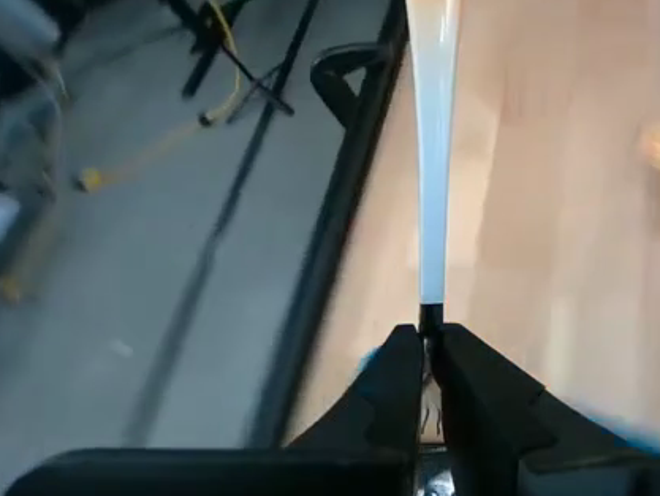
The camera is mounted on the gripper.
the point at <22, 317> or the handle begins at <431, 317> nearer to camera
the handle begins at <431, 317>
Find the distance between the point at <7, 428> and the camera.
approx. 6.8 ft
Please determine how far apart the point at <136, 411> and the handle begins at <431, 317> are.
approx. 5.9 ft
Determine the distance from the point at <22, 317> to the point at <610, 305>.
approx. 8.9 ft
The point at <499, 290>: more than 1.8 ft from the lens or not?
no
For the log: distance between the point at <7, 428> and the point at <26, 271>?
approx. 3.0 ft
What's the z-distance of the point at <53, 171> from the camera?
approx. 10.7 ft
